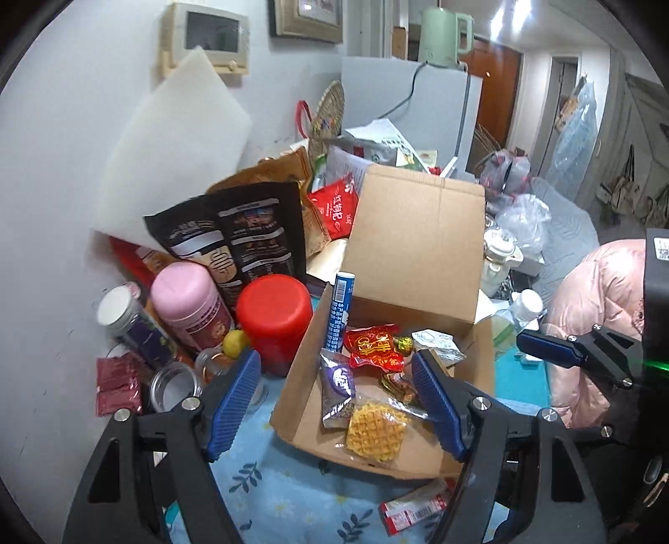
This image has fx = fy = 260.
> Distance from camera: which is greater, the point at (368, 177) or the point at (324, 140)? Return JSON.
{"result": "point at (324, 140)"}
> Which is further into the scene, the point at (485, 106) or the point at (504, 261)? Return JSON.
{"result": "point at (485, 106)"}
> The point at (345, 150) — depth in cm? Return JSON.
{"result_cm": 54.3}
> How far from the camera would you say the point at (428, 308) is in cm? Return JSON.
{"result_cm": 37.8}
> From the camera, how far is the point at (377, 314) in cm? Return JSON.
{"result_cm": 41.5}
